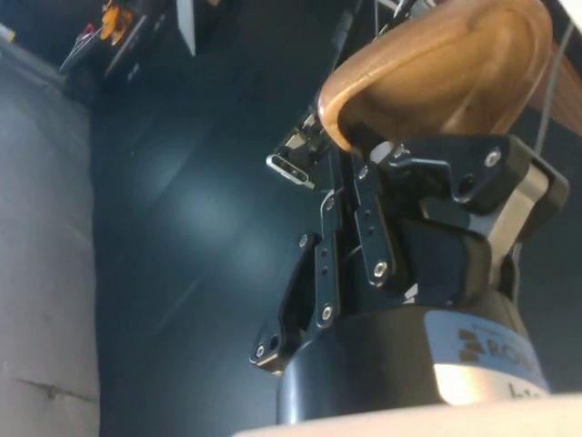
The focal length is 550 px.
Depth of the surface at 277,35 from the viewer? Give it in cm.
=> 256.7
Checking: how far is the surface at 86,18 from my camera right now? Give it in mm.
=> 3487
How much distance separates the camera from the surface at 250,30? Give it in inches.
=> 109.4
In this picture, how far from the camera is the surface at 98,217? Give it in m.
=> 3.047
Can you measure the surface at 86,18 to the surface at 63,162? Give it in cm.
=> 95.2
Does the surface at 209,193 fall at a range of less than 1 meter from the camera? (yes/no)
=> no
